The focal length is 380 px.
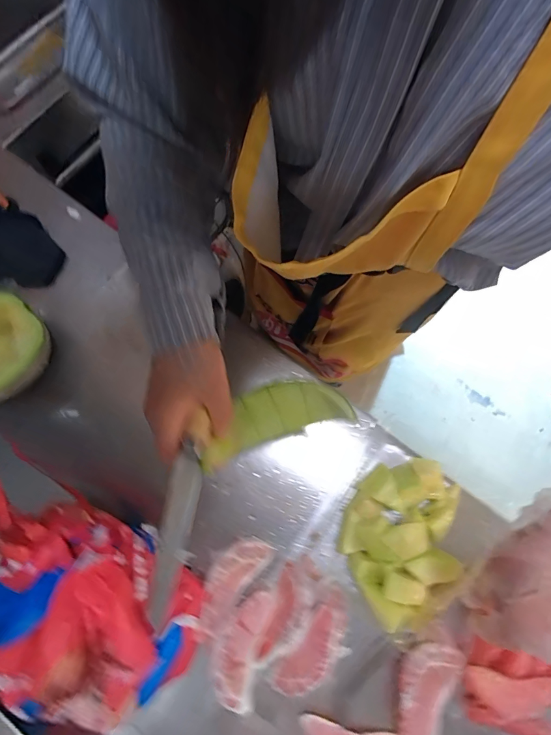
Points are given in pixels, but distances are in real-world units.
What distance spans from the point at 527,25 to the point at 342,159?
4.19 inches

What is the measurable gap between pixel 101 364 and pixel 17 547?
0.234 m

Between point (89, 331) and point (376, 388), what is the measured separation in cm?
100.9

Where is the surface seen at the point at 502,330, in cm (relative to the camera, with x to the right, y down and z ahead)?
(80.8, -13.1, 134.1)

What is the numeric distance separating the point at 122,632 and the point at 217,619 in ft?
0.406

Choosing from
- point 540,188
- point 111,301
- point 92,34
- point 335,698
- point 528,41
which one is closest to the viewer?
point 528,41

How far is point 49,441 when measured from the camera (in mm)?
443

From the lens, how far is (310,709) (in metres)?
0.412

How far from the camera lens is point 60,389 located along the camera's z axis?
1.514 feet

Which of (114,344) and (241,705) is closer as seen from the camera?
(241,705)

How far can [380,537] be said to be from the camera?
0.392 m

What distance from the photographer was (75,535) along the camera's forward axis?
0.314 meters

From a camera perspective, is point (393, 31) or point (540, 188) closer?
point (393, 31)

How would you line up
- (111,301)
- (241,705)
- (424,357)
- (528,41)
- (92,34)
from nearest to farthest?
1. (528,41)
2. (92,34)
3. (241,705)
4. (111,301)
5. (424,357)

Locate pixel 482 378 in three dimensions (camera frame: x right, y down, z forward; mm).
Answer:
(721, 40, 1313)

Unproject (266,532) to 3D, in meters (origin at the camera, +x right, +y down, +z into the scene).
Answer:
(-0.010, 0.195, 0.445)

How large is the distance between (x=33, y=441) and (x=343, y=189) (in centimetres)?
42.3

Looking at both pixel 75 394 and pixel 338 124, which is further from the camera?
pixel 75 394

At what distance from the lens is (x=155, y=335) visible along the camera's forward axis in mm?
292

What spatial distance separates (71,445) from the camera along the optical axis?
1.502ft

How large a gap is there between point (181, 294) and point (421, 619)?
41.9 cm

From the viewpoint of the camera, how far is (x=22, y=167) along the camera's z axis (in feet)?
1.958

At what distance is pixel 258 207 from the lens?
11.02 inches
